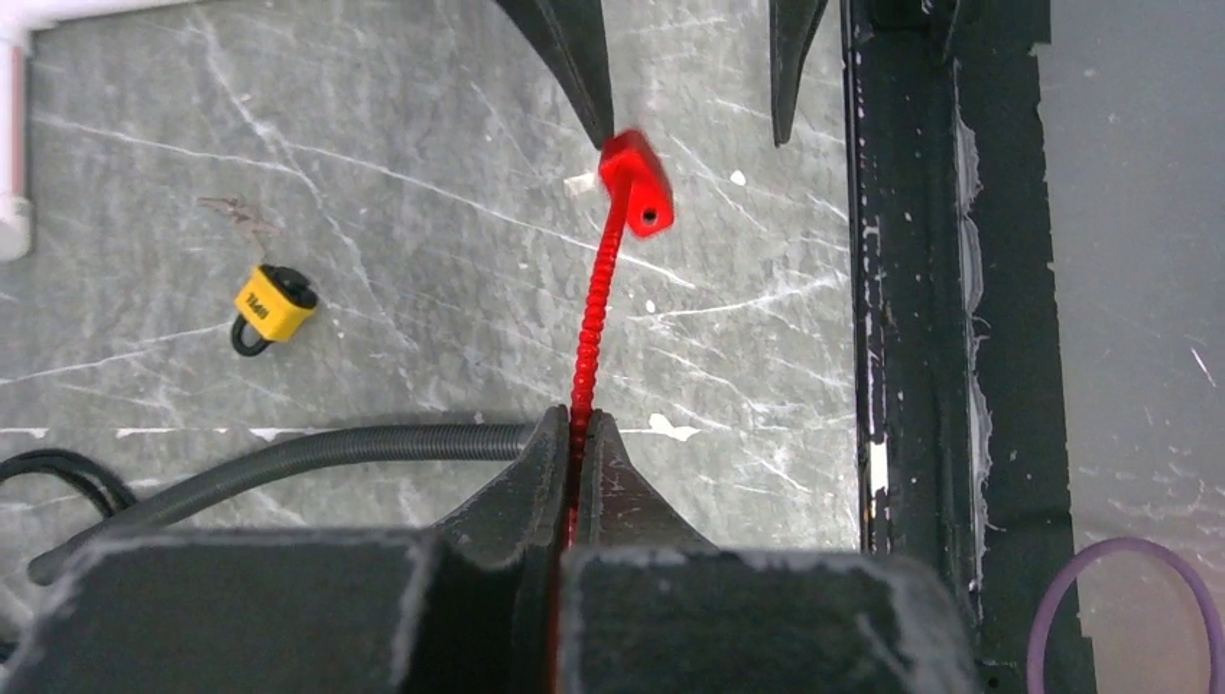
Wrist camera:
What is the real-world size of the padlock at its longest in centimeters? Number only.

7.5

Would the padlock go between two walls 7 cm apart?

yes

